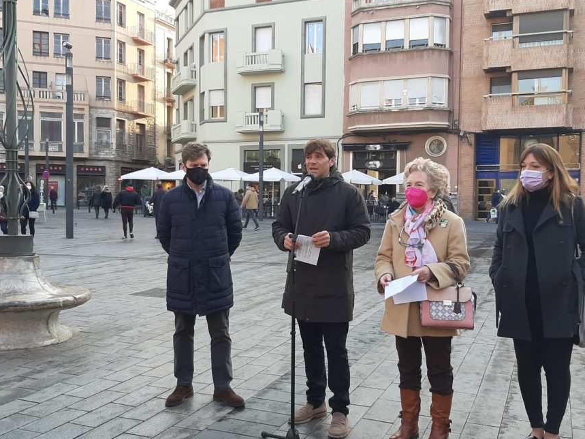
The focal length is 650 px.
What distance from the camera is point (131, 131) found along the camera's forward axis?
52995mm

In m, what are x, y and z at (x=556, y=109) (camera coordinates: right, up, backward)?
(12.33, 5.13, -30.73)

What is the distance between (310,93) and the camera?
118ft

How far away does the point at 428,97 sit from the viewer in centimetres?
3192

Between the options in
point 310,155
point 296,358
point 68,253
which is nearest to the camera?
point 310,155

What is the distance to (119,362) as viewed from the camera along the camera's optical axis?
18.9 ft

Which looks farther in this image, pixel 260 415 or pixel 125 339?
pixel 125 339

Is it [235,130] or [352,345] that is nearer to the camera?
[352,345]

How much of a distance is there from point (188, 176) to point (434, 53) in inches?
1160

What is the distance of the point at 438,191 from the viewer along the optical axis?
12.8ft

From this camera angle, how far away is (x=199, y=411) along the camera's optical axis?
14.8ft

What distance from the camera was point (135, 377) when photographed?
5.32 meters

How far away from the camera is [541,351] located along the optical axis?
12.5 feet

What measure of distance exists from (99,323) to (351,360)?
122 inches

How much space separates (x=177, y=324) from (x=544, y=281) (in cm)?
251

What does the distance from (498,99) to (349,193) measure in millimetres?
29685

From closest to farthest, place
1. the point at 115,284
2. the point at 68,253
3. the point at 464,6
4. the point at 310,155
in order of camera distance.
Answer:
the point at 310,155
the point at 115,284
the point at 68,253
the point at 464,6

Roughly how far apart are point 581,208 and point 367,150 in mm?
30673

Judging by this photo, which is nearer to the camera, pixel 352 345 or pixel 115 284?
pixel 352 345

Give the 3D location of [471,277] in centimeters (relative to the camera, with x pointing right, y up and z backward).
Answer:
(318, -104, -1167)

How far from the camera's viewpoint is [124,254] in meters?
15.1

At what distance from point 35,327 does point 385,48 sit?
2912 centimetres

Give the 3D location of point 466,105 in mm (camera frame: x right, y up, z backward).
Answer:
(8685, 5707, -32881)
